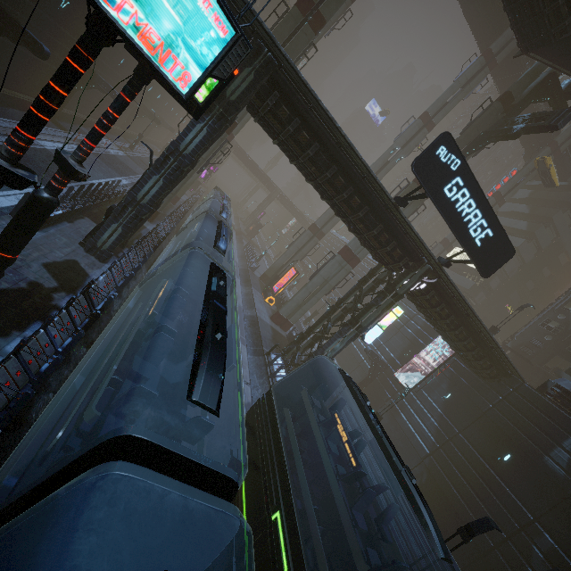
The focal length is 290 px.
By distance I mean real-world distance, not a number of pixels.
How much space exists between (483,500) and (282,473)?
17878 mm

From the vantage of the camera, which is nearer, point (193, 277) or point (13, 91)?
point (193, 277)

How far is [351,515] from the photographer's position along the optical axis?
748 cm

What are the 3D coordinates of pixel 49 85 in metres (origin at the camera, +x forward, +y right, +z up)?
(4.45, -3.68, 3.12)

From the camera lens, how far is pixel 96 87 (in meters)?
26.4

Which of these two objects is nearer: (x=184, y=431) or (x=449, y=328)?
(x=184, y=431)

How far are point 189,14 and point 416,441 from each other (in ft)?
94.0

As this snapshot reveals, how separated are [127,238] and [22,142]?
1092 cm

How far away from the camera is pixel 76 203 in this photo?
1379 cm

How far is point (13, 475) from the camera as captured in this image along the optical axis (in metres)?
4.31

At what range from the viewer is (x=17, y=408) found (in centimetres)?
618

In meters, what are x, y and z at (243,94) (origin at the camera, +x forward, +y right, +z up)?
(12.25, -1.82, 8.21)

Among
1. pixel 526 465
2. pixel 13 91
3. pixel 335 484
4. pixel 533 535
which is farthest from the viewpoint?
pixel 13 91

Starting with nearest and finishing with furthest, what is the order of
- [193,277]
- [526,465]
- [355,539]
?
1. [355,539]
2. [193,277]
3. [526,465]

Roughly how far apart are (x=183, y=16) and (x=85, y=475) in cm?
619

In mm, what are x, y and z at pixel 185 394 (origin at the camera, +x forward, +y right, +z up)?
(6168, -2168, -2361)

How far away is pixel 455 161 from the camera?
40.1 feet

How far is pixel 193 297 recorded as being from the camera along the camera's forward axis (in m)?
11.1

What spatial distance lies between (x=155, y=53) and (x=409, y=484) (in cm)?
1075

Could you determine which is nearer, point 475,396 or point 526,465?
point 526,465

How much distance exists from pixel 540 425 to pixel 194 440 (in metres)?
23.9

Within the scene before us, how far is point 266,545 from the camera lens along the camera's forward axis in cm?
811

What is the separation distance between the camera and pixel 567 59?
838 inches
